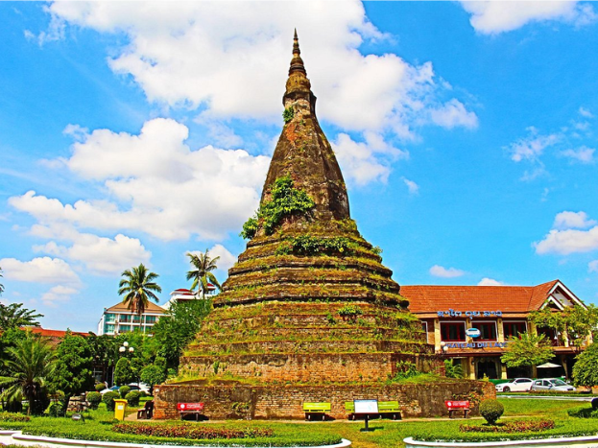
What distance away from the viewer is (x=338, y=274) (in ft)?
70.9

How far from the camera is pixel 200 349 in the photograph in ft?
68.5

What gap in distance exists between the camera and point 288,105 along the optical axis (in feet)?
88.5

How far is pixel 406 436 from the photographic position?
43.6 ft

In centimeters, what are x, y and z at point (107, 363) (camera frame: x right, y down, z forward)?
(-1448, 1050, 4003)

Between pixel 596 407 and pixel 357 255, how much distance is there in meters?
10.3

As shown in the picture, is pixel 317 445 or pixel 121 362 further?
pixel 121 362

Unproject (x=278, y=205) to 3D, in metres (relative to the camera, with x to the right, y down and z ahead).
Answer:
(-0.92, -0.82, 24.09)

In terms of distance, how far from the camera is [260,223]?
82.4 ft

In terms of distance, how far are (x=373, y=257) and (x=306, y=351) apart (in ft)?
22.5

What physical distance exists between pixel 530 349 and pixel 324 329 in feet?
80.2

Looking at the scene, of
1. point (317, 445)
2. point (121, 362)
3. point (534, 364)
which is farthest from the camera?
point (534, 364)

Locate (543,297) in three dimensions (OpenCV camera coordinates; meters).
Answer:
(19.58, 5.92, 42.72)

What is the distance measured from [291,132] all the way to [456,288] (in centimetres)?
2504

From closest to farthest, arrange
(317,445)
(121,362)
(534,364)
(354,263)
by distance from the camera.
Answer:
1. (317,445)
2. (354,263)
3. (121,362)
4. (534,364)

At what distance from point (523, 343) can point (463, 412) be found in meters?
22.9

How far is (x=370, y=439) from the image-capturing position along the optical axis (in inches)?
524

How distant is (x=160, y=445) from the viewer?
446 inches

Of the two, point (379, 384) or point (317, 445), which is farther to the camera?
point (379, 384)

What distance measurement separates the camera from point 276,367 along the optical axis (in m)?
18.7

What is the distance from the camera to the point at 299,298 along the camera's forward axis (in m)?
20.8

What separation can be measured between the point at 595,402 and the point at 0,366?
22.8 meters

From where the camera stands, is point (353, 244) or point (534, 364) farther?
point (534, 364)
